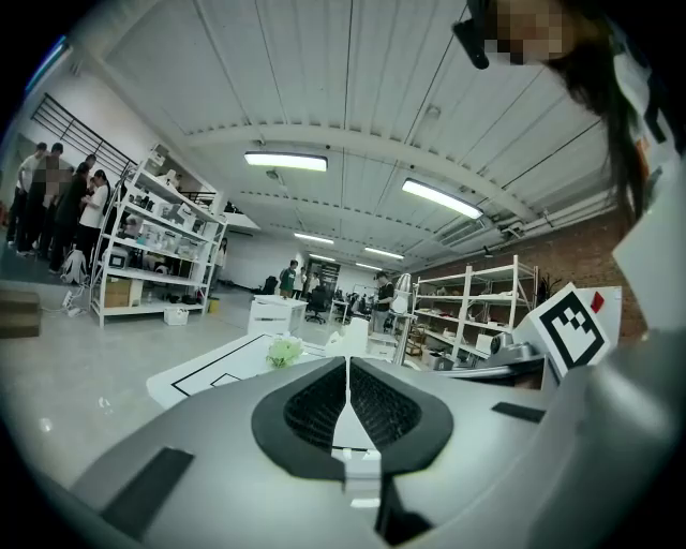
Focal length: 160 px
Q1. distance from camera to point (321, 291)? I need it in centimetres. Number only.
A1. 468.4

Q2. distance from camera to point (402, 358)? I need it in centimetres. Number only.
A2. 57.9

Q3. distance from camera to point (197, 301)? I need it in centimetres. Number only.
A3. 243.2

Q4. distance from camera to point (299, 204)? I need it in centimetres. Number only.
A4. 343.9

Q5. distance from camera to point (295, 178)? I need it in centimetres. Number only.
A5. 262.2

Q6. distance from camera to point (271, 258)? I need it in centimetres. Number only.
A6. 485.6

